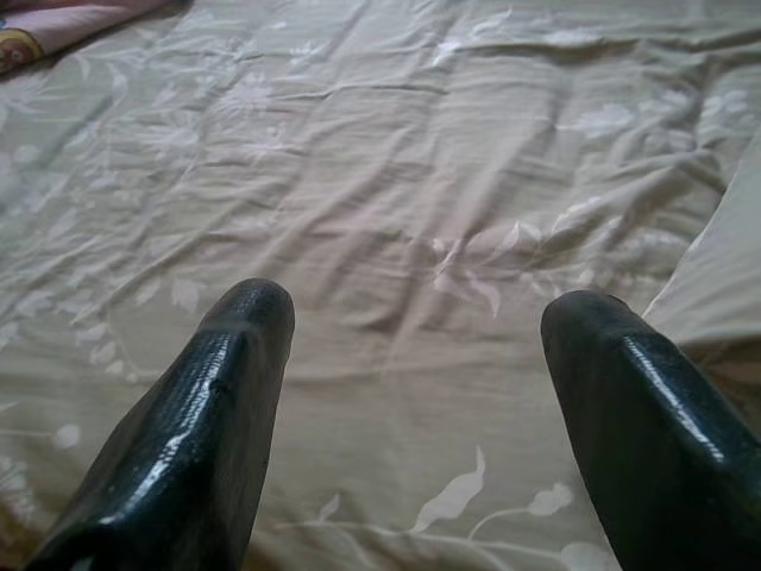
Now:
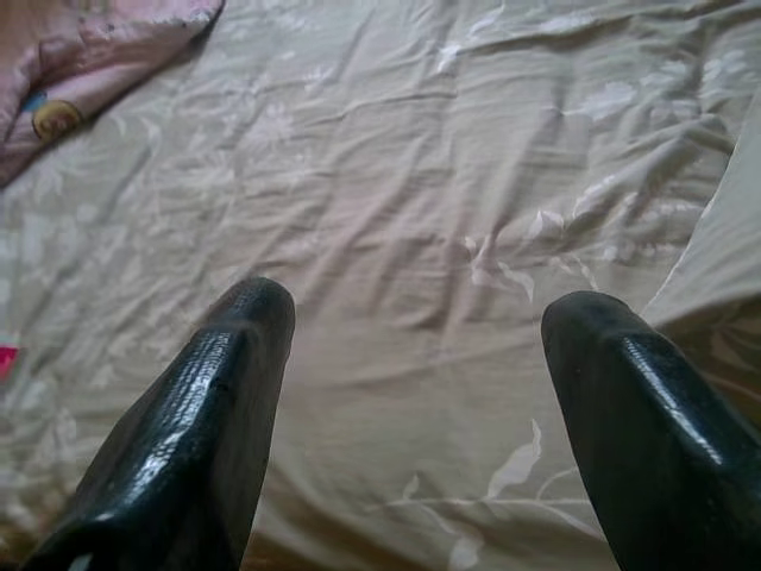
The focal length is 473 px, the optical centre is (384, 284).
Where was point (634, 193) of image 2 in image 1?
[618, 217]
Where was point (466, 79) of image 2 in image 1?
[461, 77]
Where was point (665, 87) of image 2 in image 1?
[663, 116]
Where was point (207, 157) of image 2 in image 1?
[172, 116]
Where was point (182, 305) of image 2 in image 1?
[113, 268]
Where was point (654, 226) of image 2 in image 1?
[635, 255]
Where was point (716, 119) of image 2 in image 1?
[711, 156]
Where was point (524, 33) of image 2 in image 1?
[527, 41]
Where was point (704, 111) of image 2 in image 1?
[699, 146]
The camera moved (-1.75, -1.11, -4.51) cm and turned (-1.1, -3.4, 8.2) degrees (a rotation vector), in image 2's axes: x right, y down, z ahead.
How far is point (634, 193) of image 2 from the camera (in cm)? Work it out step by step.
Match in image 1: (618, 217)
Lens distortion: small
Without the rotation = (618, 217) rotated by (1.1, 3.4, -8.2) degrees = (642, 170)
Shift in y = 170 - 193 = -23 px
Pixels from centre = 170 - 284 = -114 px
Depth = (focal length × move down - pixels from centre × move ahead) / shift = (473 × (-1.11) - (-114) × (-4.51)) / (-23) = (-525.03 - 514.14) / (-23) = -1039.17 / (-23) = 45.2 cm
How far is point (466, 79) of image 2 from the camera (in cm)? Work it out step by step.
Match in image 1: (461, 77)
Lens distortion: small
Without the rotation = (461, 77) rotated by (1.1, 3.4, -8.2) degrees = (459, 53)
Shift in y = 53 - 79 = -26 px
Pixels from centre = 53 - 284 = -231 px
Depth = (focal length × move down - pixels from centre × move ahead) / shift = (473 × (-1.11) - (-231) × (-4.51)) / (-26) = (-525.03 - 1041.81) / (-26) = -1566.84 / (-26) = 60.3 cm
